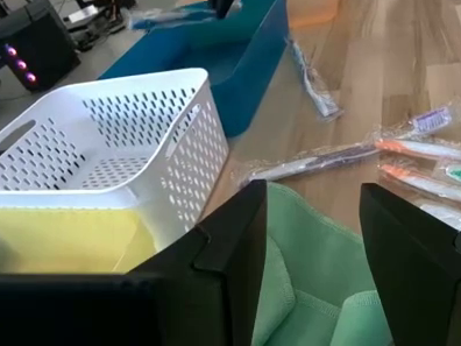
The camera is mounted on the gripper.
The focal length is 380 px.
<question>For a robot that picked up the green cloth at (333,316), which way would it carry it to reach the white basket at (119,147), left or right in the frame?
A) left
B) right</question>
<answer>A</answer>
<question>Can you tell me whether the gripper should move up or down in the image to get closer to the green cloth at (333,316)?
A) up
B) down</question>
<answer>B</answer>
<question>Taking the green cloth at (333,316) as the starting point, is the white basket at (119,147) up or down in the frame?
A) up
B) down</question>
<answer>A</answer>
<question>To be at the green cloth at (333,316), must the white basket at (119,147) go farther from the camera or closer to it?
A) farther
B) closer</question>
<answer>B</answer>
